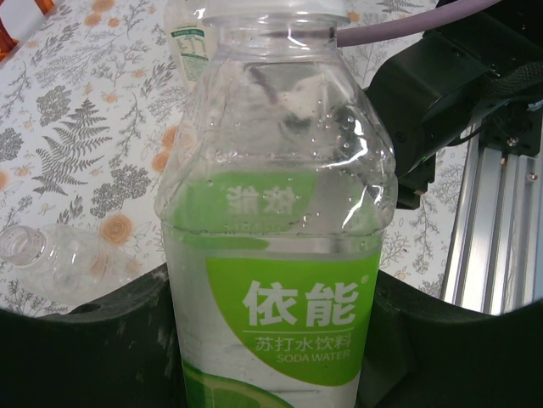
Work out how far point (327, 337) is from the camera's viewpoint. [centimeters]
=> 7.6
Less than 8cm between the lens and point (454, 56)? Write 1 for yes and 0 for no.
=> 0
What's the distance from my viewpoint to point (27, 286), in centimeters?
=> 25.9
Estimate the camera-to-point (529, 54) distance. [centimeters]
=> 18.1
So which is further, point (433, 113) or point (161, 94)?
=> point (161, 94)
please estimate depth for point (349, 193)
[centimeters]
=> 7.0
